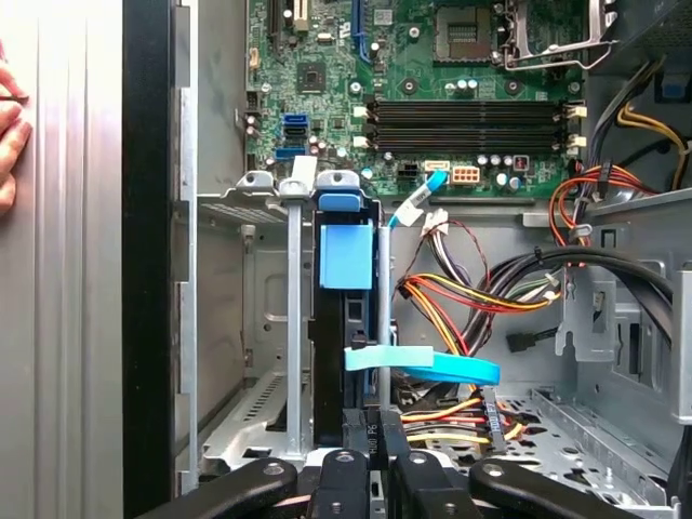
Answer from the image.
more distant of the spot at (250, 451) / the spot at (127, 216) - The spot at (250, 451)
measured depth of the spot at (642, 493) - 0.187m
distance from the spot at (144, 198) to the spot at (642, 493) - 0.244m
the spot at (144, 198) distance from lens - 0.161m
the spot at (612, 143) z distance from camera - 0.312m
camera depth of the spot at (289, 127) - 0.311m
